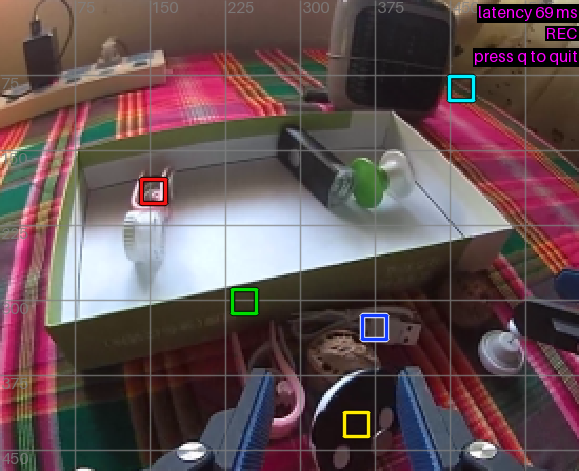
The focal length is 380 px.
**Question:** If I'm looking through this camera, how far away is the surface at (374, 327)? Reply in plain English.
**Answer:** Roughly 16.6 centimetres from the viewpoint.

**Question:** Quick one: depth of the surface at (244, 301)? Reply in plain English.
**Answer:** Roughly 15.2 centimetres.

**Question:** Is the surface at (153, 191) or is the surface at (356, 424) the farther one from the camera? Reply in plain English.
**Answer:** The surface at (153, 191), I'd say.

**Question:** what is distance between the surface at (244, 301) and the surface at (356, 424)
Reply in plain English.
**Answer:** ~6.6 centimetres

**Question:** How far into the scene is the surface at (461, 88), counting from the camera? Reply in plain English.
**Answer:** I'd estimate 50.7 centimetres.

